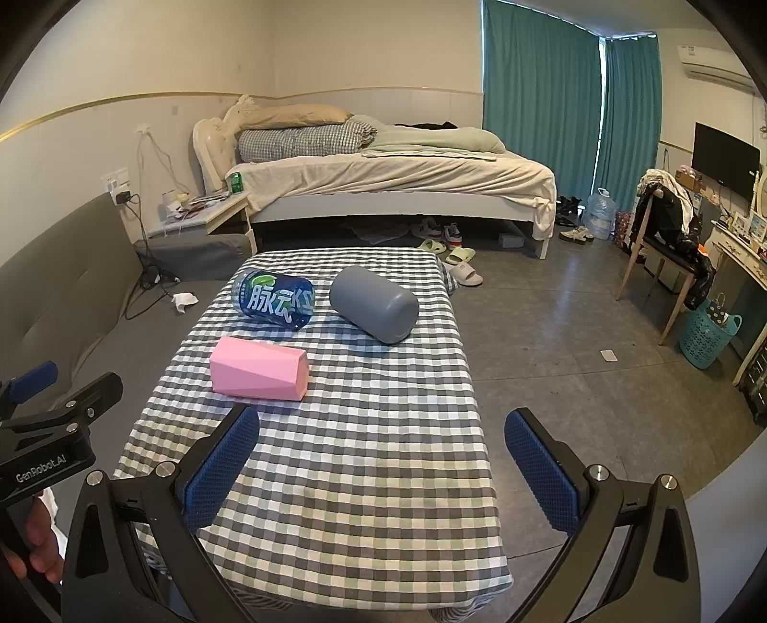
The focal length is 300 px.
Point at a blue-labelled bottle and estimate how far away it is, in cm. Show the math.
Location: (264, 295)
Endpoints: (267, 322), (278, 273)
Span in pixels = √((278 − 267)² + (322 − 273)²) = 50 px
True span ≈ 6.7 cm
Distance from the camera = focal length × true span / span in pixels = 300 × 6.7 / 50 = 40.2 cm
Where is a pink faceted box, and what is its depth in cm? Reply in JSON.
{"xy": [249, 368], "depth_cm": 26.7}
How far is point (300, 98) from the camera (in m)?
2.272
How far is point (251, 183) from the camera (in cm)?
146.4
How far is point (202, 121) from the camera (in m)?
1.197
